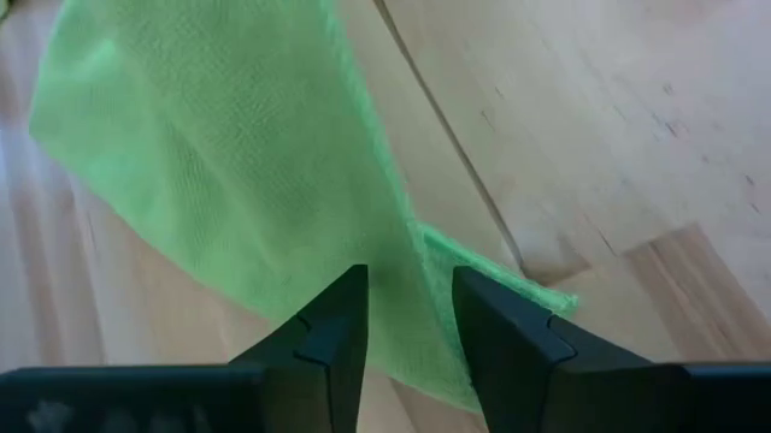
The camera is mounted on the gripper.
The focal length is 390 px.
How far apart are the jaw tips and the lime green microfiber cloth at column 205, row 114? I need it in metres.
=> 0.10
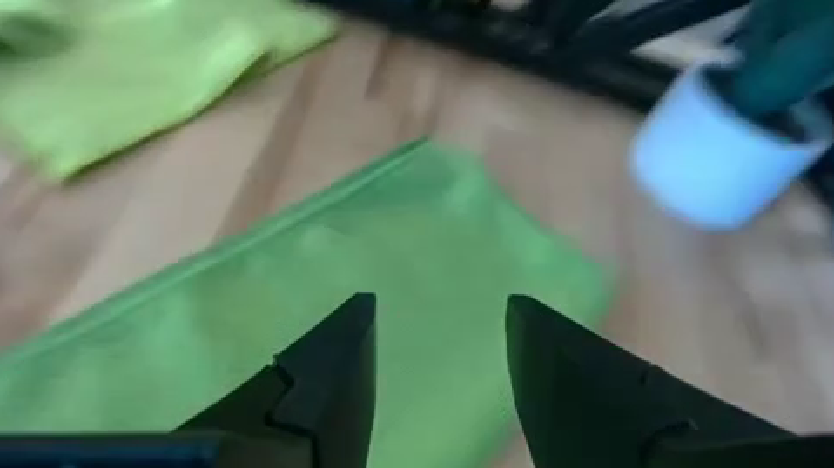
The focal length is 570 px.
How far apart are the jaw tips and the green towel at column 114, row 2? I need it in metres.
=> 0.35
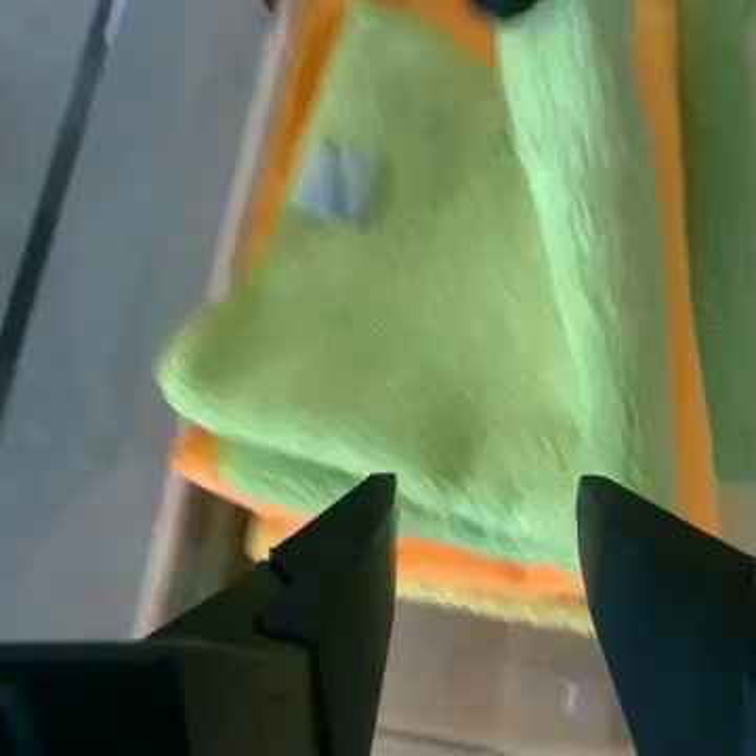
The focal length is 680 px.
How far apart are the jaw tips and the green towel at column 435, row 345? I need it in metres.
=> 0.07
